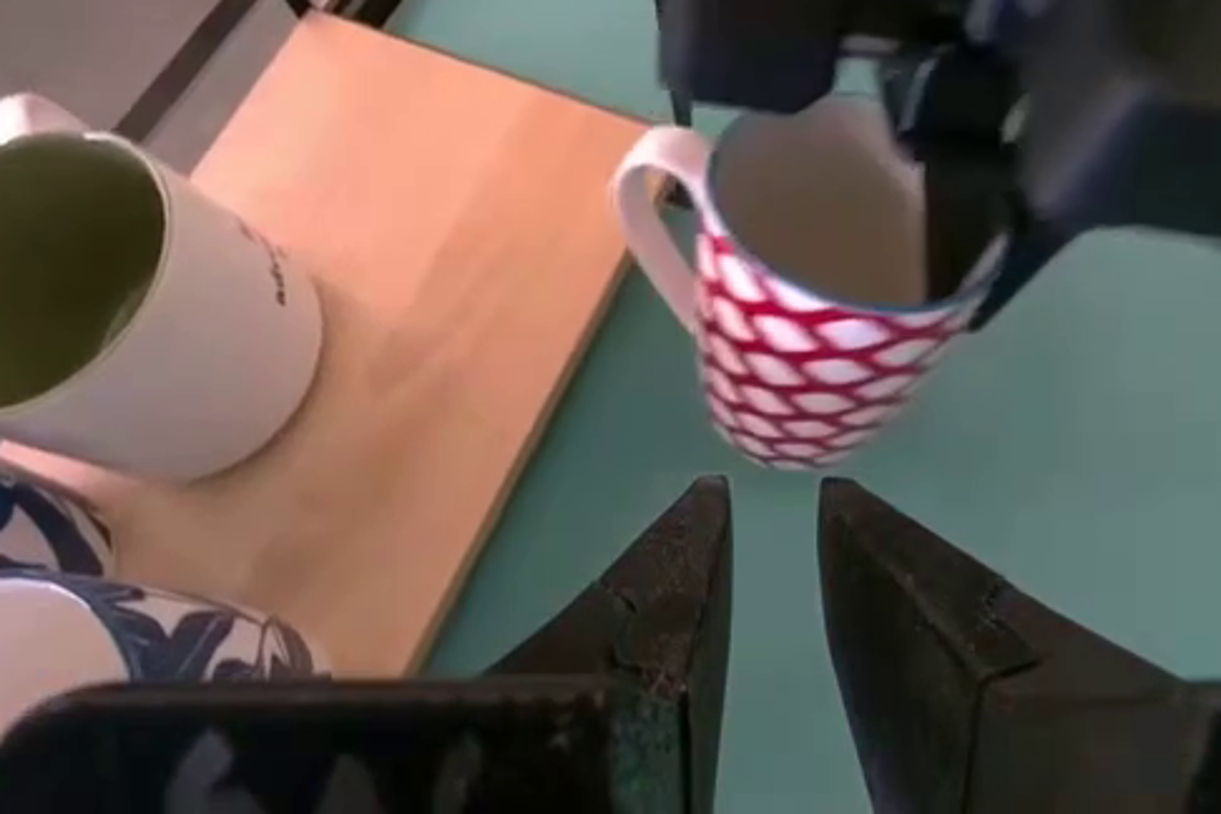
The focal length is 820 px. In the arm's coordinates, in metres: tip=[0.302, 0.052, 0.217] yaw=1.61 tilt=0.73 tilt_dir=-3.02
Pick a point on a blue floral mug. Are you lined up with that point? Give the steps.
Blue floral mug: pixel (41, 614)
Where the gripper would land if it went straight down: (771, 628)
Offset right in the picture ≈ -0.170 m
Offset up in the picture ≈ -0.006 m
Picture right, in the arm's axes = (cos(yaw), sin(yaw)) = (cos(1.61), sin(1.61)) = (-0.039, 0.999)
Picture up, in the arm's axes = (-sin(yaw), cos(yaw)) = (-0.999, -0.039)
Move = offset right × picture right + offset up × picture up = -0.170 × (-0.039, 0.999) + (-0.006) × (-0.999, -0.039) = (0.013, -0.170) m
Goal = tip + move = (0.302, 0.052) + (0.013, -0.170) = (0.315, -0.118) m
Length of the move = √(0.013² + (-0.170)²) = 0.170 m
Lined up (within 0.02 m)? 0.170 ≥ 0.02, so no
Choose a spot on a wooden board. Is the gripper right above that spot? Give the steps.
Wooden board: pixel (445, 340)
Where the gripper would land if it went straight down: (771, 628)
Offset right in the picture ≈ -0.124 m
Offset up in the picture ≈ 0.105 m
Picture right, in the arm's axes = (cos(yaw), sin(yaw)) = (cos(1.61), sin(1.61)) = (-0.039, 0.999)
Picture up, in the arm's axes = (-sin(yaw), cos(yaw)) = (-0.999, -0.039)
Move = offset right × picture right + offset up × picture up = -0.124 × (-0.039, 0.999) + 0.105 × (-0.999, -0.039) = (-0.100, -0.128) m
Goal = tip + move = (0.302, 0.052) + (-0.100, -0.128) = (0.202, -0.076) m
Length of the move = √((-0.100)² + (-0.128)²) = 0.162 m
Lined up (within 0.02 m)? 0.162 ≥ 0.02, so no
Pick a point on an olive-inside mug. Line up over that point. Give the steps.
Olive-inside mug: pixel (94, 300)
Where the gripper would land if it went straight down: (771, 628)
Offset right in the picture ≈ -0.244 m
Offset up in the picture ≈ 0.109 m
Picture right, in the arm's axes = (cos(yaw), sin(yaw)) = (cos(1.61), sin(1.61)) = (-0.039, 0.999)
Picture up, in the arm's axes = (-sin(yaw), cos(yaw)) = (-0.999, -0.039)
Move = offset right × picture right + offset up × picture up = -0.244 × (-0.039, 0.999) + 0.109 × (-0.999, -0.039) = (-0.099, -0.248) m
Goal = tip + move = (0.302, 0.052) + (-0.099, -0.248) = (0.203, -0.196) m
Length of the move = √((-0.099)² + (-0.248)²) = 0.267 m
Lined up before the move (within 0.02 m)? 0.267 ≥ 0.02, so no
